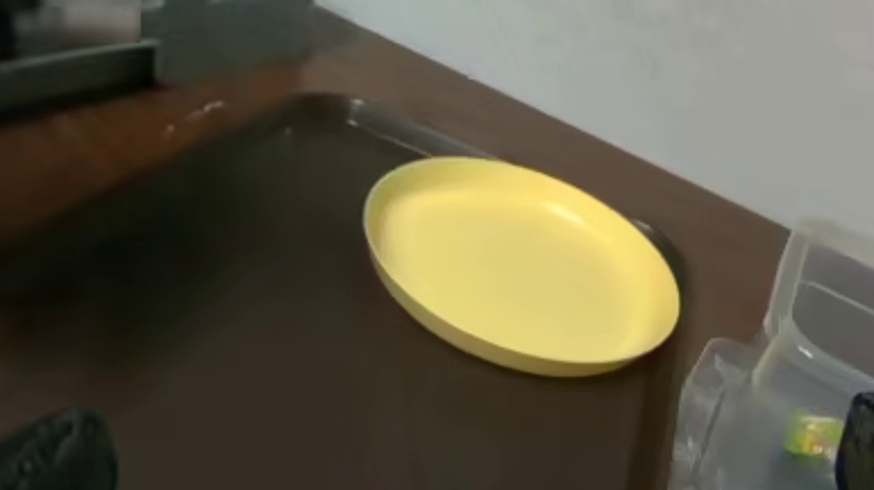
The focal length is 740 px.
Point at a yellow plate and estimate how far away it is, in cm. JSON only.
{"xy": [520, 262], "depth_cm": 43.2}
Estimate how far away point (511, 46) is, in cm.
64.6
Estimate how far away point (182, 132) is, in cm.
46.1
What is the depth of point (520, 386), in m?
0.35
